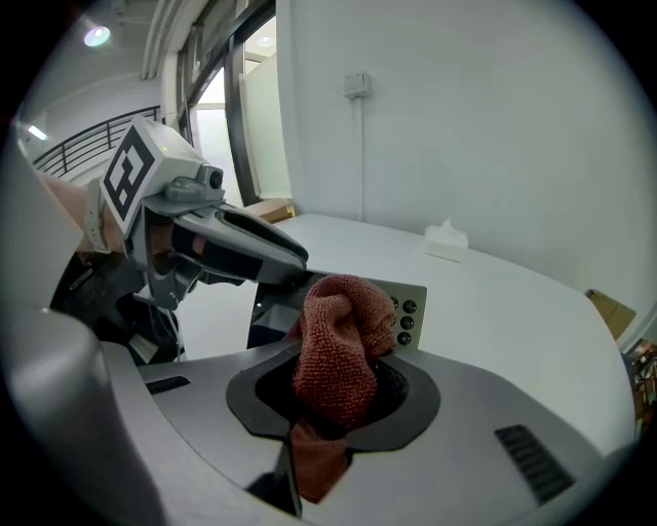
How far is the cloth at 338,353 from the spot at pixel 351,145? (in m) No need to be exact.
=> 0.65
